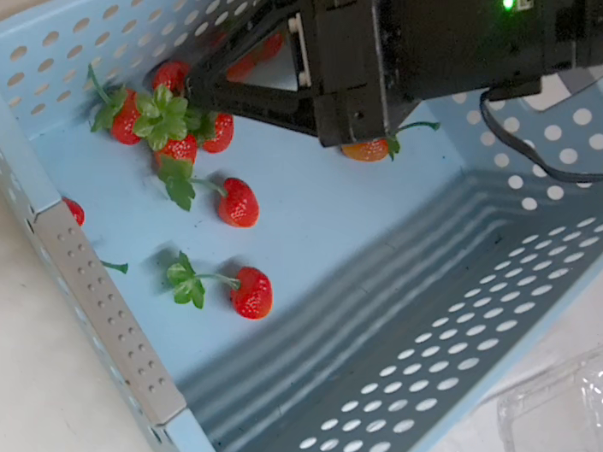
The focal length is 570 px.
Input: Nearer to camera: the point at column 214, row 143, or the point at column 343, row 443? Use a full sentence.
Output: Weighing the point at column 214, row 143 against the point at column 343, row 443 for camera distance, the nearer is the point at column 343, row 443.
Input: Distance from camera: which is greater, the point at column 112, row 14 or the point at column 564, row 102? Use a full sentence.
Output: Of the point at column 112, row 14 and the point at column 564, row 102, the one farther from the camera is the point at column 564, row 102.
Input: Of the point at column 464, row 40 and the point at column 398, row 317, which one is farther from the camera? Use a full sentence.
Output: Comparing the point at column 398, row 317 with the point at column 464, row 40, the object at greater depth is the point at column 398, row 317.
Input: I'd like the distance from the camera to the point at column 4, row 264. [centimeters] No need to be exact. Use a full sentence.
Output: Seen from the camera, the point at column 4, row 264 lies at a depth of 24 centimetres.
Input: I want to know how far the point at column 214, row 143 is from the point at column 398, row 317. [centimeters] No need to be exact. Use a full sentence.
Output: The vector from the point at column 214, row 143 to the point at column 398, row 317 has a length of 14 centimetres.
